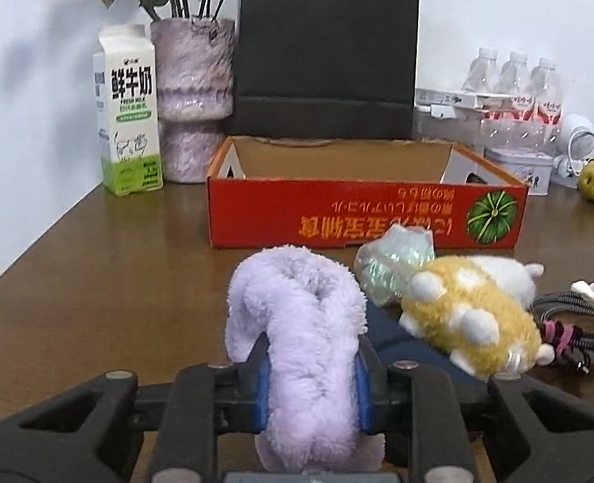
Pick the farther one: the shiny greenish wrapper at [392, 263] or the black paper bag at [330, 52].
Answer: The black paper bag
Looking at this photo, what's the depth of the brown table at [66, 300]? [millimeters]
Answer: Approximately 353 millimeters
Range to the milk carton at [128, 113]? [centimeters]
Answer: Approximately 58.0 centimeters
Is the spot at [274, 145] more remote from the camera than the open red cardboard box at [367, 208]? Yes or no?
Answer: Yes
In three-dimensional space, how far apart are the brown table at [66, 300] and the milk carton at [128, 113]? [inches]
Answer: Approximately 12.5 inches
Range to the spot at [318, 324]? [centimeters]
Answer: Approximately 13.3 centimeters
